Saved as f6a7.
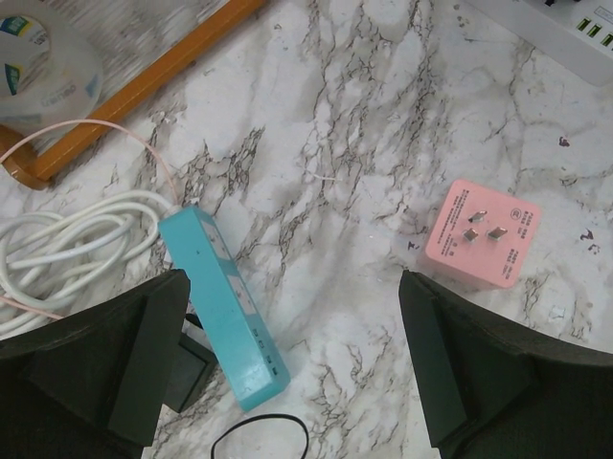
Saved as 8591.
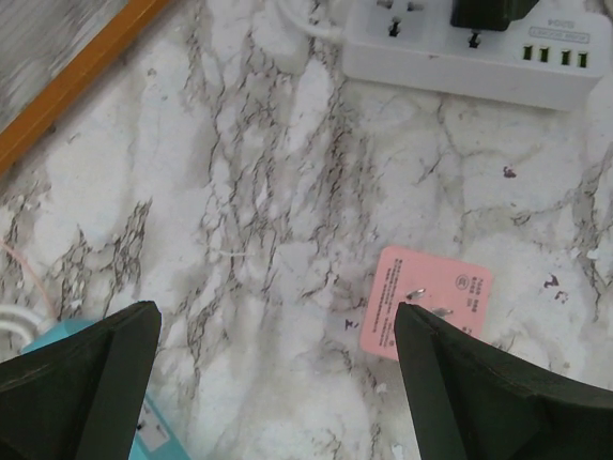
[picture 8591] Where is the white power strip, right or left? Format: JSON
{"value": "right"}
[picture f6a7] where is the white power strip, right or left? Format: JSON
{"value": "right"}
